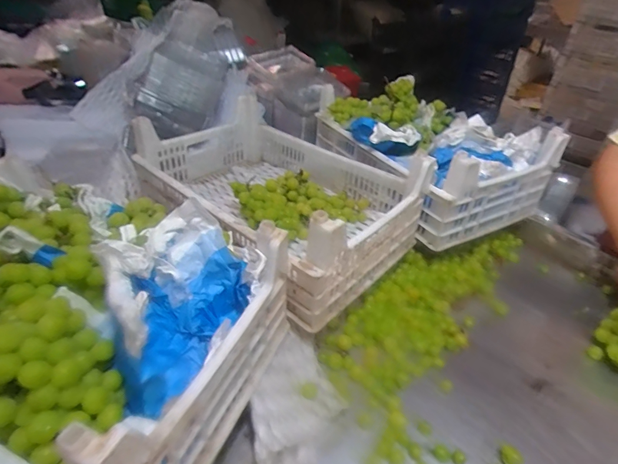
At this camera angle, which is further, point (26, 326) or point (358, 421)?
point (358, 421)

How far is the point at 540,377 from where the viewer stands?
0.703m

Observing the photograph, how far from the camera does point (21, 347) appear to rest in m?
0.387

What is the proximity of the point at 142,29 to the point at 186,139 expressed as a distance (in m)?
0.747

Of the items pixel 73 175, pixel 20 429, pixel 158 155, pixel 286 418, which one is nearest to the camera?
pixel 20 429

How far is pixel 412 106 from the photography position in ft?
3.671

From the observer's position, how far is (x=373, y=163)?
1001mm

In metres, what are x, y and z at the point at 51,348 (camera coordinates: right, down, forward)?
(-0.278, 0.125, 0.406)

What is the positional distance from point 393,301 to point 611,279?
52.4 cm

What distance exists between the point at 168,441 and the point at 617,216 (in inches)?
36.78

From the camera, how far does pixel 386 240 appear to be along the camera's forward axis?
0.763 meters

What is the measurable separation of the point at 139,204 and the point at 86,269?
6.45 inches

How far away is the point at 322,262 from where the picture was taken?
58.3 cm

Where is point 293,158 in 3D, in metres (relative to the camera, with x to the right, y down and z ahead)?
(-0.042, -0.205, 1.045)

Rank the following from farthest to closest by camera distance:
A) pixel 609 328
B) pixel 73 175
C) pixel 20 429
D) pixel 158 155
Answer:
pixel 73 175
pixel 158 155
pixel 609 328
pixel 20 429

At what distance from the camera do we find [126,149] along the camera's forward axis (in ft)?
3.657

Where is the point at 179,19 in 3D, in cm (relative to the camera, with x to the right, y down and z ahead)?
(-50.9, -83.2, 147.7)

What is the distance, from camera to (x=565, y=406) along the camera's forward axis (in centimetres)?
66.3

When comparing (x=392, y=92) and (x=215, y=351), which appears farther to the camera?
(x=392, y=92)

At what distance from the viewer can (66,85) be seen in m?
1.487

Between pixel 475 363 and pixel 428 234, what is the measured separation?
0.302 m

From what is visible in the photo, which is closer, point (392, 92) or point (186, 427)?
point (186, 427)

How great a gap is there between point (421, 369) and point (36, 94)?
1.596 meters
